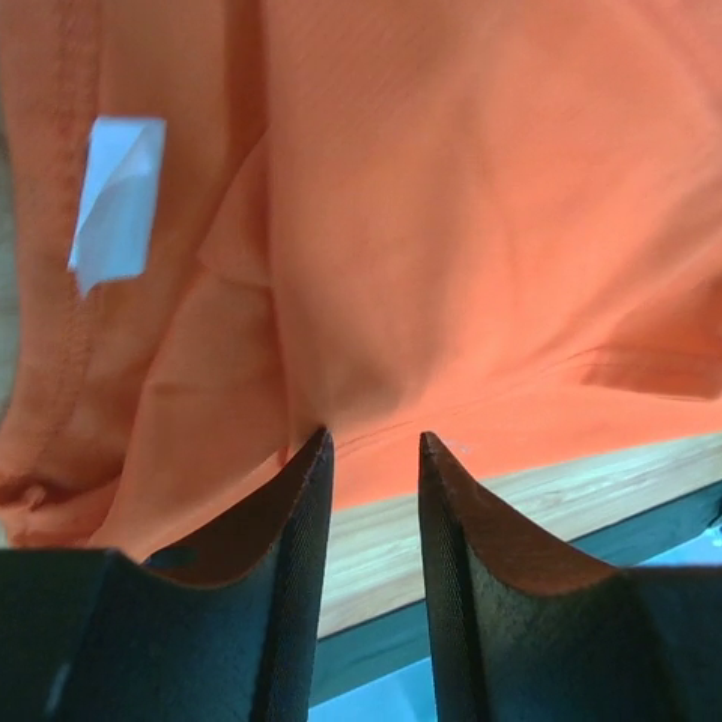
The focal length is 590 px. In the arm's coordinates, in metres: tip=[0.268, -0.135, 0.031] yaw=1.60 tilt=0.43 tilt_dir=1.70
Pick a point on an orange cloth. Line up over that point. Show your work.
Orange cloth: at (530, 232)
Spot straight below the gripper: (360, 420)
Gap right in the image: about 0.042 m
Gap up in the image: about 0.046 m
Image right, in the arm's axes = (cos(yaw), sin(yaw)) = (cos(1.60), sin(1.60)) = (-0.029, 1.000)
Image up, in the arm's axes = (-sin(yaw), cos(yaw)) = (-1.000, -0.029)
Move = gap right * image right + gap up * image up = 0.042 * (-0.029, 1.000) + 0.046 * (-1.000, -0.029) = (-0.047, 0.041) m
New position = tip + move = (0.268, -0.135) + (-0.047, 0.041) = (0.221, -0.094) m
Length of the move = sqrt((-0.047)^2 + 0.041^2) = 0.062 m
Lined up before the move (within 0.02 m)? 0.062 >= 0.02, so no
